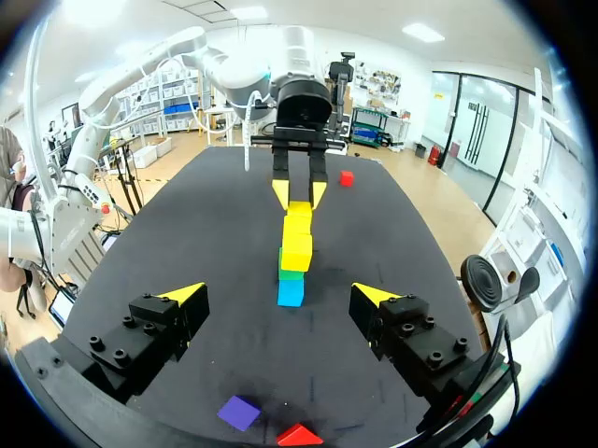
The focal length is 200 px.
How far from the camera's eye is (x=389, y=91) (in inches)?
130.87

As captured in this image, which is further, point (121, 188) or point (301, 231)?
point (121, 188)

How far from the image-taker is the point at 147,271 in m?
0.25

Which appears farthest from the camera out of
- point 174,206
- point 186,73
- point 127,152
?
point 186,73

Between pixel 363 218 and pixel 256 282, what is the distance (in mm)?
262

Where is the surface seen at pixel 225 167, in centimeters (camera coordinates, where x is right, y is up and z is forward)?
(-17.9, 14.7, 55.7)

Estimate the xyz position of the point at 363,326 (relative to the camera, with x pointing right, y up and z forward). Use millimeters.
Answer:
(38, -53, 81)

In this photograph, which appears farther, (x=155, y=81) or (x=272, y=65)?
(x=155, y=81)

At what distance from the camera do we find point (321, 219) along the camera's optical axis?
15.28 inches

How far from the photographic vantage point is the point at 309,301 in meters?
0.24

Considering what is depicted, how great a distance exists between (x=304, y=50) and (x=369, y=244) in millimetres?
367

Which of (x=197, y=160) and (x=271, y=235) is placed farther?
(x=197, y=160)

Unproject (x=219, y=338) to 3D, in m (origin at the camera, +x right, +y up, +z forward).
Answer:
(-0.079, -0.144, 0.193)

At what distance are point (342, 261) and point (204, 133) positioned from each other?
4258 millimetres

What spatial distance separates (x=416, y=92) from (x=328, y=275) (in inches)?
202.32

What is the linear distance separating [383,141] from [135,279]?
4.57m

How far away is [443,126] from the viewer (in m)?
3.02

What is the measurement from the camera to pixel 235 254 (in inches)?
11.95

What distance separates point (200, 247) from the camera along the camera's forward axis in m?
0.31

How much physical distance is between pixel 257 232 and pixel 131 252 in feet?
0.80

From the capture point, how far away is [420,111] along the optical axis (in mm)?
3440

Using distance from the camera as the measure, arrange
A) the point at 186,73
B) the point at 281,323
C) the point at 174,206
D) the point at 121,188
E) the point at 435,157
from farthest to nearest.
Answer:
the point at 435,157
the point at 186,73
the point at 121,188
the point at 174,206
the point at 281,323

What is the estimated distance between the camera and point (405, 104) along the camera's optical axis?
3429 millimetres
